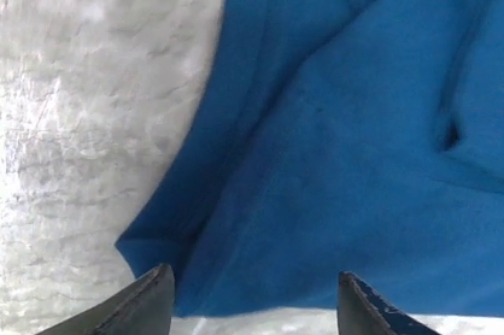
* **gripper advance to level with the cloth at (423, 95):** 9.9cm
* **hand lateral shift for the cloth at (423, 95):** 7.2cm to the right
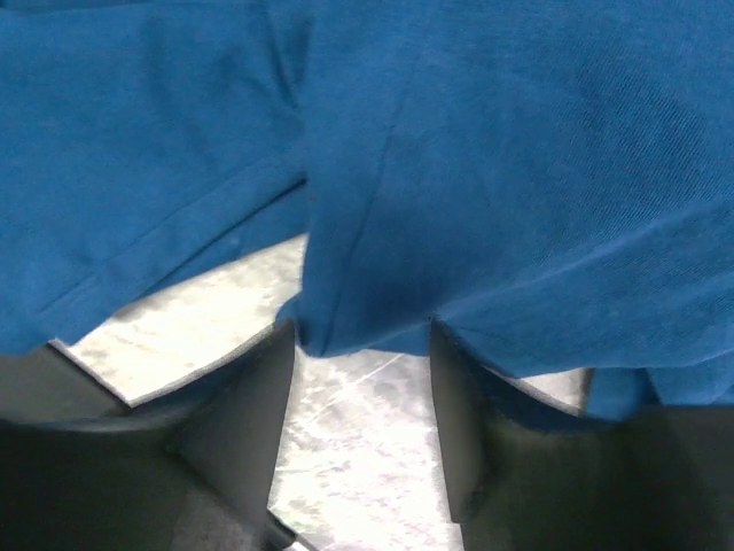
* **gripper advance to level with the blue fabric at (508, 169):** 1.0cm
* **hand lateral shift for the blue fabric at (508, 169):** 3.8cm to the right
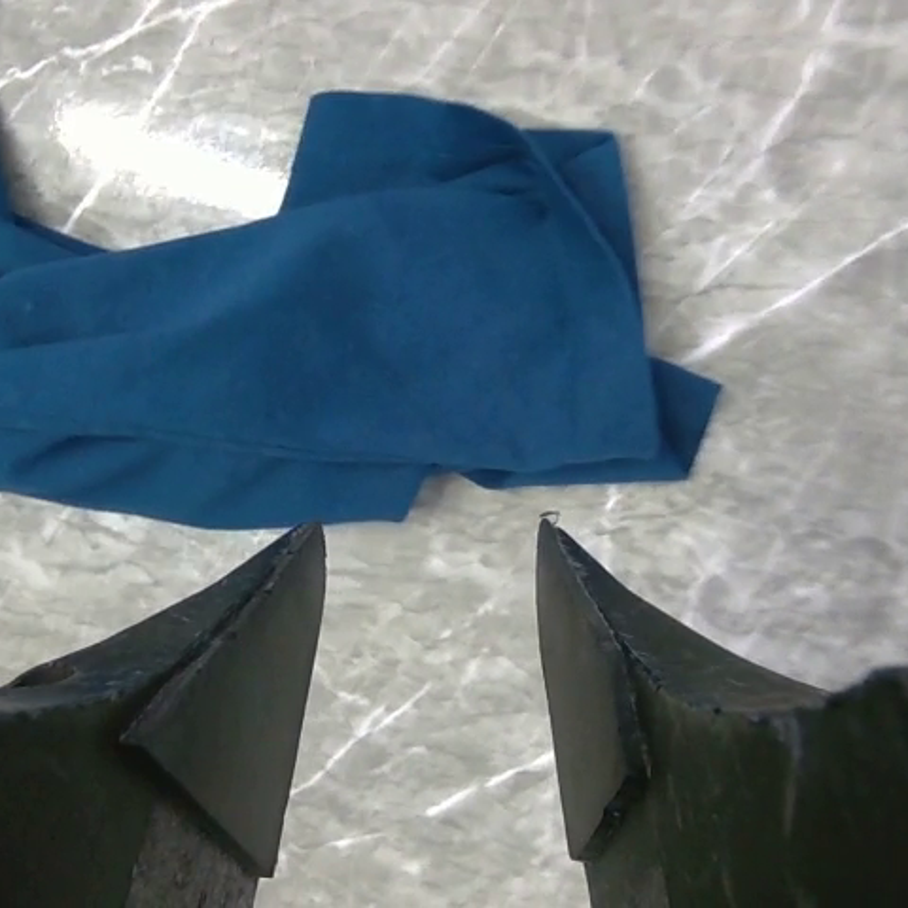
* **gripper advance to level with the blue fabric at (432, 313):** 11.9cm
